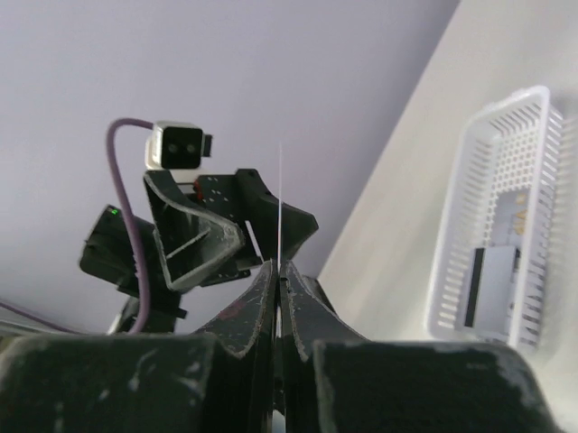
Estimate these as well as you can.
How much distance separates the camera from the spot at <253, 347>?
2.4 inches
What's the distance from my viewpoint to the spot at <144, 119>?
24.9 inches
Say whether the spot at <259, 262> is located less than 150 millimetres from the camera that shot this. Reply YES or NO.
NO
